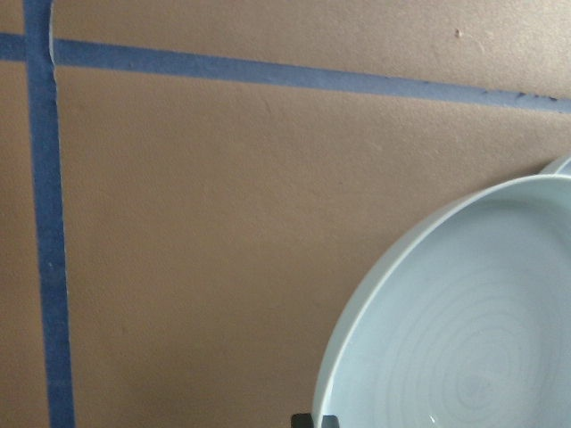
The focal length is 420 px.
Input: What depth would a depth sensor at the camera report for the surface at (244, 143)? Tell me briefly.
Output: 21.0 cm from the camera.
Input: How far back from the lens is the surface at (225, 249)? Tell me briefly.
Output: Roughly 21.4 cm.
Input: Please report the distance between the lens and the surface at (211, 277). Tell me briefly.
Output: Maybe 21.3 cm.
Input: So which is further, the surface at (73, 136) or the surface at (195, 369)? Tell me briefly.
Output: The surface at (195, 369), it's more distant.
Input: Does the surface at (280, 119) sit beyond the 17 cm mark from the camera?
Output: Yes.
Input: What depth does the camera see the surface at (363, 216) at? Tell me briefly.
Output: The surface at (363, 216) sits about 24.5 cm away.
